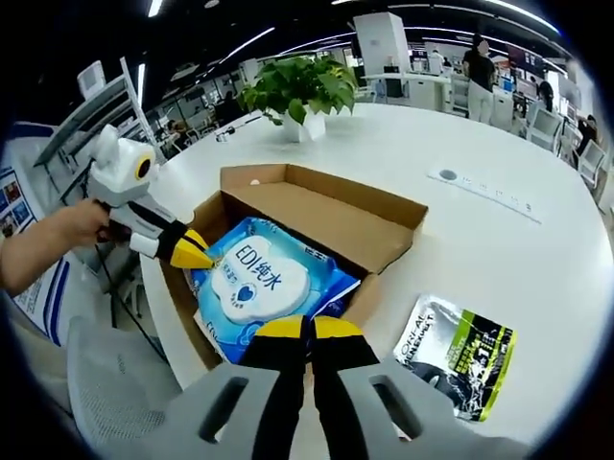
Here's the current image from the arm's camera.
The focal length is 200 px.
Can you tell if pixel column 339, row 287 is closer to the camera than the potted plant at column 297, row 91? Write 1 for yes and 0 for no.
1
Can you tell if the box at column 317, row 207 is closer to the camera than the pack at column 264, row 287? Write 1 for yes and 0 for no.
0
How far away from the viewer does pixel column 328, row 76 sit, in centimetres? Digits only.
43.5
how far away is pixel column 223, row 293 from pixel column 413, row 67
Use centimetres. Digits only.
583.9
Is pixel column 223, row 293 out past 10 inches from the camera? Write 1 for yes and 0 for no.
0
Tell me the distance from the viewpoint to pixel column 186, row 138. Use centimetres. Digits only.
430.2
